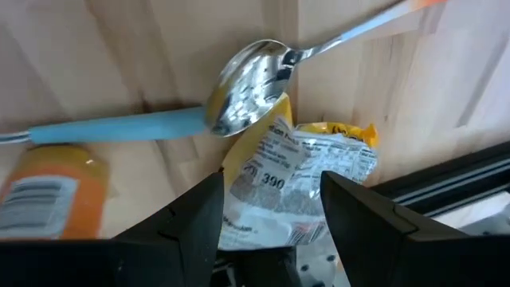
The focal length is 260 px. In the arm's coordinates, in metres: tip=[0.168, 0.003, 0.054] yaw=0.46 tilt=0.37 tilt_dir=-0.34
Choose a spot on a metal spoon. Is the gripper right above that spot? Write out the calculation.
Metal spoon: at (251, 84)
Where the gripper would land: (249, 127)
Offset right in the picture: about 0.001 m
Offset up in the picture: about 0.025 m
Picture right, in the arm's axes = (cos(yaw), sin(yaw)) = (cos(0.46), sin(0.46)) = (0.896, 0.444)
Picture up, in the arm's axes = (-sin(yaw), cos(yaw)) = (-0.444, 0.896)
Move = offset right * picture right + offset up * picture up = 0.001 * (0.896, 0.444) + 0.025 * (-0.444, 0.896) = (-0.010, 0.023) m
Target = tip + move = (0.168, 0.003) + (-0.010, 0.023) = (0.158, 0.026) m
Distance to move = sqrt((-0.010)^2 + 0.023^2) = 0.025 m
Lined up (within 0.02 m)? 0.025 >= 0.02, so no
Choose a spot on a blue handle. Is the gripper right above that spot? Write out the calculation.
Blue handle: at (119, 126)
Where the gripper would land: (249, 127)
Offset right in the picture: about -0.070 m
Offset up in the picture: about 0.005 m
Picture right, in the arm's axes = (cos(yaw), sin(yaw)) = (cos(0.46), sin(0.46)) = (0.896, 0.444)
Picture up, in the arm's axes = (-sin(yaw), cos(yaw)) = (-0.444, 0.896)
Move = offset right * picture right + offset up * picture up = -0.070 * (0.896, 0.444) + 0.005 * (-0.444, 0.896) = (-0.065, -0.027) m
Target = tip + move = (0.168, 0.003) + (-0.065, -0.027) = (0.103, -0.024) m
Distance to move = sqrt((-0.065)^2 + (-0.027)^2) = 0.070 m
Lined up (within 0.02 m)? 0.070 >= 0.02, so no
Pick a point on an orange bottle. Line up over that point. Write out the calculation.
Orange bottle: at (52, 187)
Where the gripper would land: (249, 127)
Offset right in the picture: about -0.106 m
Offset up in the picture: about -0.016 m
Picture right, in the arm's axes = (cos(yaw), sin(yaw)) = (cos(0.46), sin(0.46)) = (0.896, 0.444)
Picture up, in the arm's axes = (-sin(yaw), cos(yaw)) = (-0.444, 0.896)
Move = offset right * picture right + offset up * picture up = -0.106 * (0.896, 0.444) + (-0.016) * (-0.444, 0.896) = (-0.088, -0.061) m
Target = tip + move = (0.168, 0.003) + (-0.088, -0.061) = (0.080, -0.058) m
Distance to move = sqrt((-0.088)^2 + (-0.061)^2) = 0.107 m
Lined up before moving (within 0.02 m)? 0.107 >= 0.02, so no
